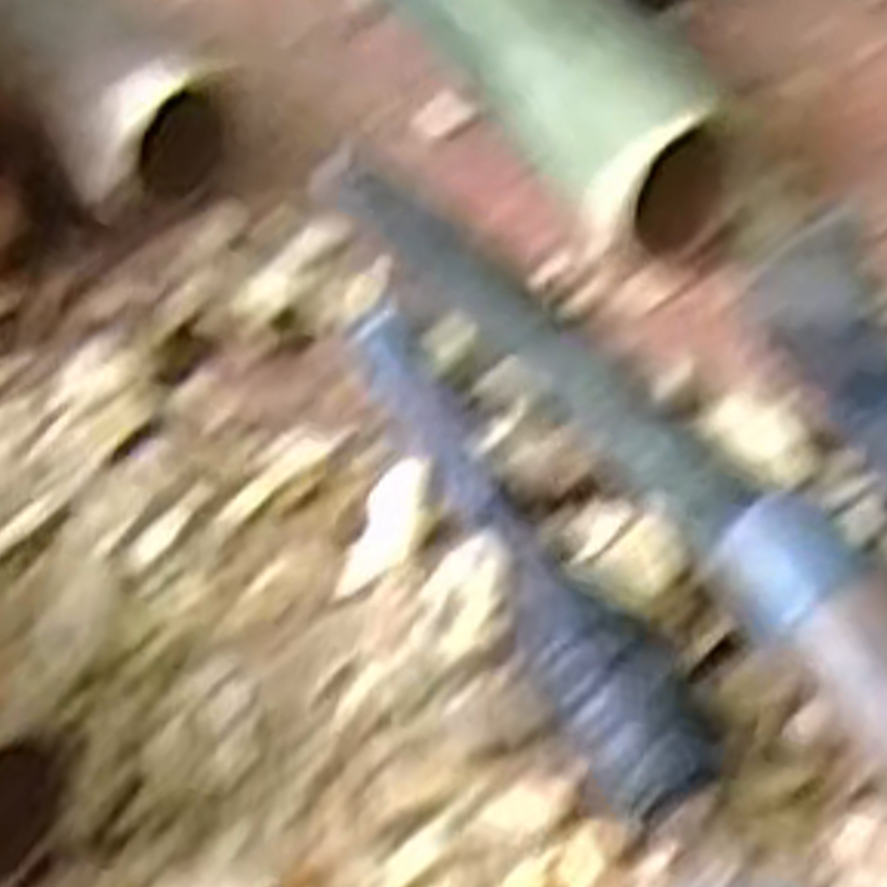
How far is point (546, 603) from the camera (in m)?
0.566
